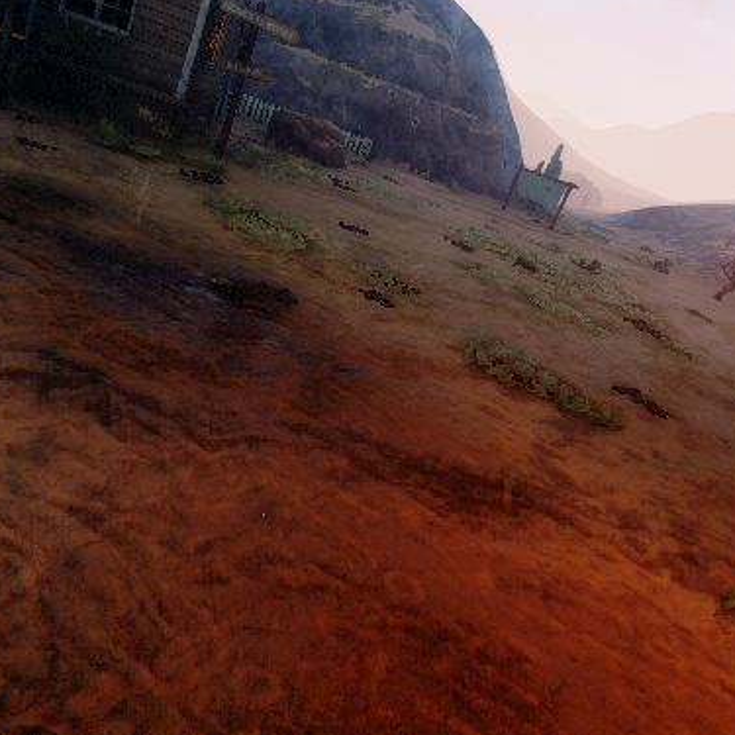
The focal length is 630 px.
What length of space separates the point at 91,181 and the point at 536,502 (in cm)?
654

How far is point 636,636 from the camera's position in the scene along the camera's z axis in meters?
3.57

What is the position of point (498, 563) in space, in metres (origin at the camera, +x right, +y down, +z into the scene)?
(0.68, 1.02, 3.63)

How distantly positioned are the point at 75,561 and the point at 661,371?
914cm

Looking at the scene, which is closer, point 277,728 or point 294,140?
point 277,728

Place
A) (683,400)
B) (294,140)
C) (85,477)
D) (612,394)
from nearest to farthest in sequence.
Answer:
(85,477)
(612,394)
(683,400)
(294,140)

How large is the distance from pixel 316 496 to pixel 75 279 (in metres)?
2.84

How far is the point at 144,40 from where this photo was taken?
1140cm

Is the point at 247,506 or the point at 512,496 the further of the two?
the point at 512,496

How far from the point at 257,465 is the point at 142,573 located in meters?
1.09

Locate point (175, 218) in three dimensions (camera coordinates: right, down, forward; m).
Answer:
(-2.46, -1.92, 7.60)

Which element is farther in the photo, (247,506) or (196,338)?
(196,338)

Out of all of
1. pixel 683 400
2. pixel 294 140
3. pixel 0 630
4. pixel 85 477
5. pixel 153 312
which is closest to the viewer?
pixel 0 630

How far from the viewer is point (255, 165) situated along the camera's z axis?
13.7 metres

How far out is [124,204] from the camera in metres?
7.24

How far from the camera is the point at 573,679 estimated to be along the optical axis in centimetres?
306

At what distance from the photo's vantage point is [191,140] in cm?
1354

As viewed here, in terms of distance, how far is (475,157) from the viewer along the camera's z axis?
111 ft

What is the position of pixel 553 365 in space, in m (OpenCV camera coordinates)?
(2.16, -0.08, 7.84)

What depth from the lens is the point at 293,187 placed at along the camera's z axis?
1287 centimetres

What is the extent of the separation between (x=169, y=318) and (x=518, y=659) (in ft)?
10.8

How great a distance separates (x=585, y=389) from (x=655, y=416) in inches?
31.2

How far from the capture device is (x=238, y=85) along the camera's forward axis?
1206 centimetres
